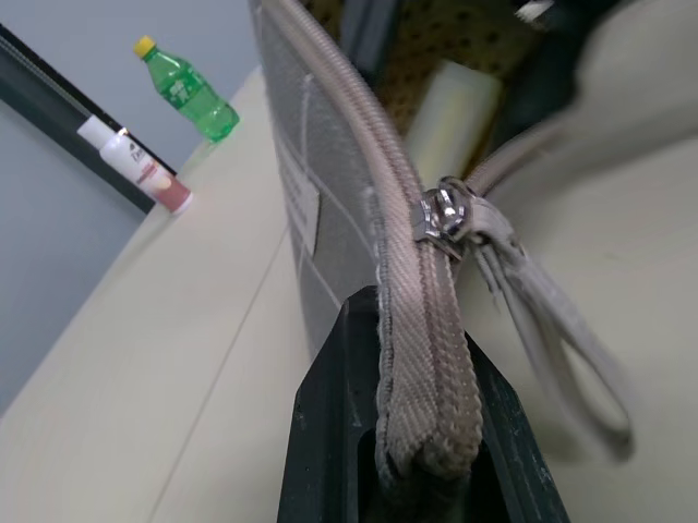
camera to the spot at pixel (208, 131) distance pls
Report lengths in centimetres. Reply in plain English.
Judging by eye, the spot at pixel (208, 131) is 62.9 cm from the camera.
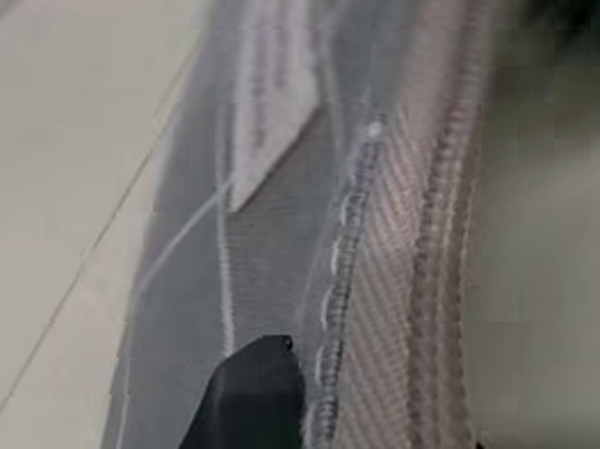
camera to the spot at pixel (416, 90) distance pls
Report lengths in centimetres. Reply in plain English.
Judging by eye, the spot at pixel (416, 90) is 8.3 cm from the camera.
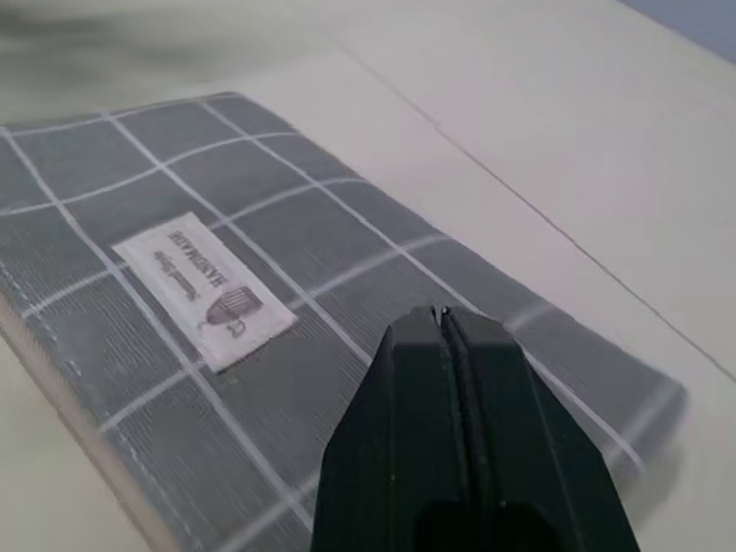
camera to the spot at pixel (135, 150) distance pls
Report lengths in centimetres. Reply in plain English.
Judging by eye, the spot at pixel (135, 150) is 22.1 cm from the camera.
